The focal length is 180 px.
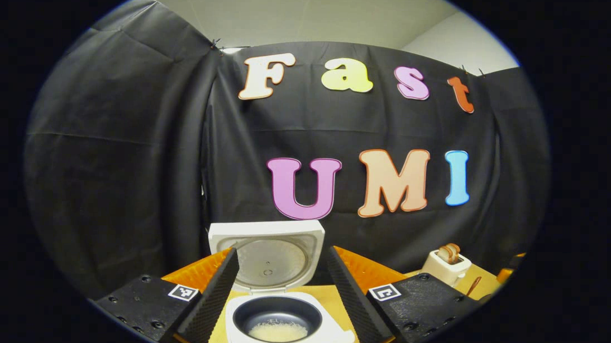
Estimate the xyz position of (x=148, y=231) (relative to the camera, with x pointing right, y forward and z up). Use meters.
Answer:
(-0.444, 0.338, -0.201)

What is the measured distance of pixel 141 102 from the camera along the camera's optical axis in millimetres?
312

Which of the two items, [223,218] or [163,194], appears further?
[223,218]

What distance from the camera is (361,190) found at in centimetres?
66.5

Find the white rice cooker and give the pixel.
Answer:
(286, 329)

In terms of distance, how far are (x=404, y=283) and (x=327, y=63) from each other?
891 millimetres

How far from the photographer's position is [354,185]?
0.668 metres

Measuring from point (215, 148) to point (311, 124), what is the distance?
0.411 meters

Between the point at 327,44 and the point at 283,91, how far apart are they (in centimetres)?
39.8

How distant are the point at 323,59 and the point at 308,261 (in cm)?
90.4

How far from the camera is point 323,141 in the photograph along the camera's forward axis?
0.690m

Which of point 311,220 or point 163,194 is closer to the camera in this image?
point 163,194

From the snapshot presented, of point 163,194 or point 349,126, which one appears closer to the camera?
point 163,194

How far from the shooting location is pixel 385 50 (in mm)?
640

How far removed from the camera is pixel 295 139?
708mm

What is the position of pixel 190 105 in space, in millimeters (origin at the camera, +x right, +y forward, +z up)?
(-459, 568, 309)

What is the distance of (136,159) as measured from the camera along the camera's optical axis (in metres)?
0.321

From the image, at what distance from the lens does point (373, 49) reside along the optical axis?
65.3 cm
